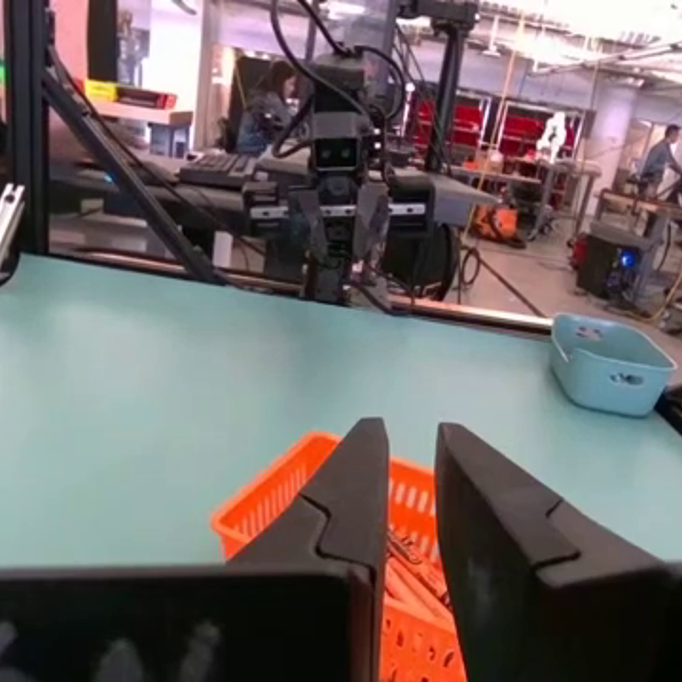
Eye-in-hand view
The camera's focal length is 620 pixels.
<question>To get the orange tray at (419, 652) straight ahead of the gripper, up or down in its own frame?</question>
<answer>Shift down.</answer>
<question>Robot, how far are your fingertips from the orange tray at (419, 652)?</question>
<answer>Something like 0.184 m.</answer>
